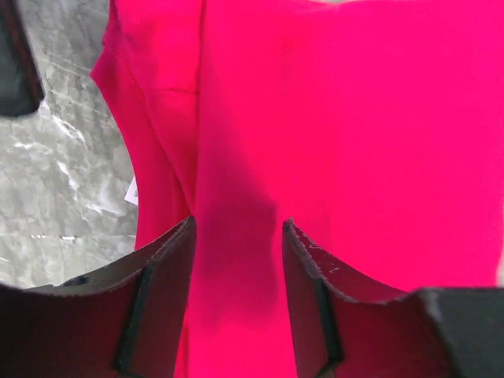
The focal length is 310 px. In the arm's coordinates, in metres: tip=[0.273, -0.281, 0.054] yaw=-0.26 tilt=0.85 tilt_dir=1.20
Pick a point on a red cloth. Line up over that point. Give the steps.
Red cloth: pixel (349, 118)
Going straight down, the gripper lands at: (236, 222)
Error right in the image ≈ 0.062 m
Error up in the image ≈ 0.057 m
Image right, in the arm's axes = (cos(yaw), sin(yaw)) = (cos(-0.26), sin(-0.26)) = (0.966, -0.257)
Image up, in the arm's axes = (-sin(yaw), cos(yaw)) = (0.257, 0.966)
Move = error right * image right + error up * image up = 0.062 * (0.966, -0.257) + 0.057 * (0.257, 0.966) = (0.075, 0.039) m
Goal = tip + move = (0.273, -0.281) + (0.075, 0.039) = (0.348, -0.242) m
Length of the move = sqrt(0.075^2 + 0.039^2) = 0.085 m
Lined up before the move (within 0.02 m)? 0.085 >= 0.02, so no
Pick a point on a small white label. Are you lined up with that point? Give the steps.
Small white label: pixel (131, 194)
Going straight down, the gripper lands at: (236, 222)
Error right in the image ≈ -0.060 m
Error up in the image ≈ 0.013 m
Image right, in the arm's axes = (cos(yaw), sin(yaw)) = (cos(-0.26), sin(-0.26)) = (0.966, -0.257)
Image up, in the arm's axes = (-sin(yaw), cos(yaw)) = (0.257, 0.966)
Move = error right * image right + error up * image up = -0.060 * (0.966, -0.257) + 0.013 * (0.257, 0.966) = (-0.055, 0.028) m
Goal = tip + move = (0.273, -0.281) + (-0.055, 0.028) = (0.218, -0.253) m
Length of the move = sqrt((-0.055)^2 + 0.028^2) = 0.062 m
Lined up (within 0.02 m)? 0.062 >= 0.02, so no
